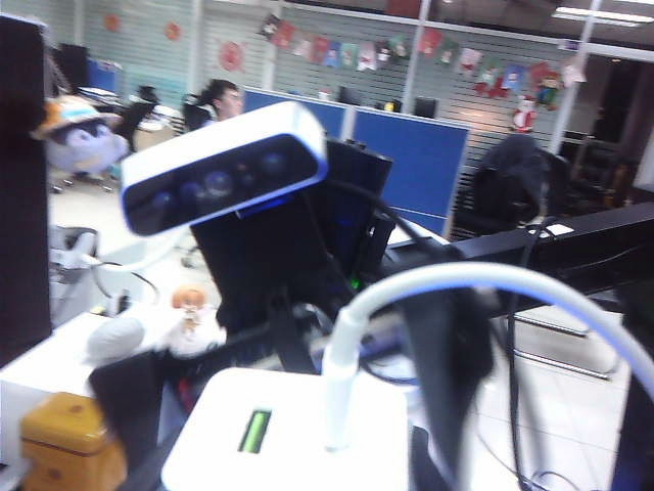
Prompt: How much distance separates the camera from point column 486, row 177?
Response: 3307 mm from the camera.

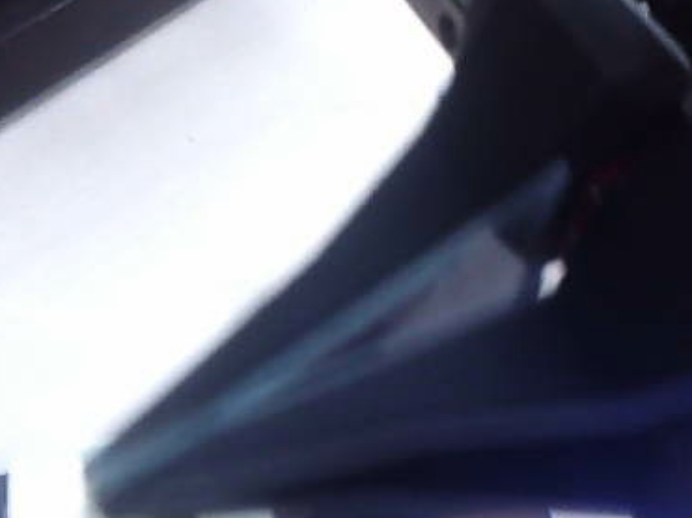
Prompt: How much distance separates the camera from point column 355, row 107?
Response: 285 mm from the camera.

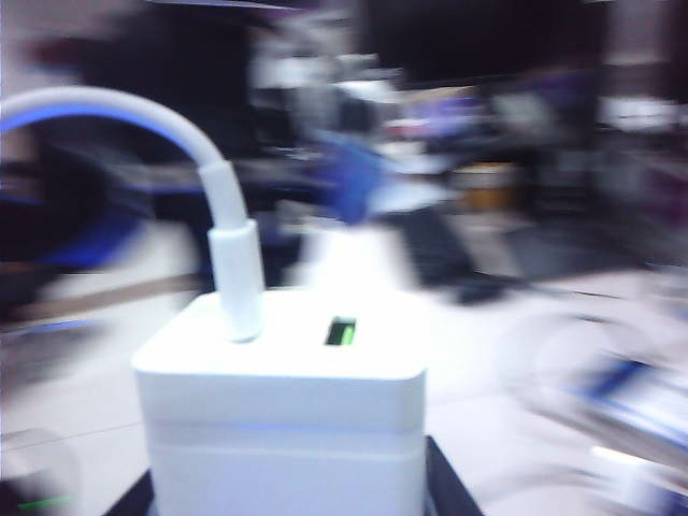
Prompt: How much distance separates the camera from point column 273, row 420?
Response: 68 mm from the camera.

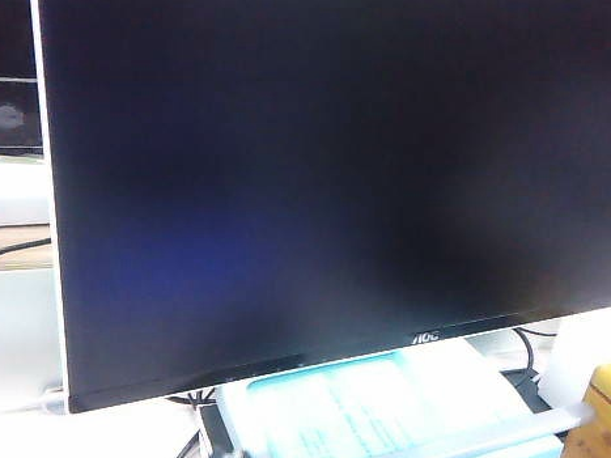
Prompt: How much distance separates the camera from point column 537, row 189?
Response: 450 mm from the camera.

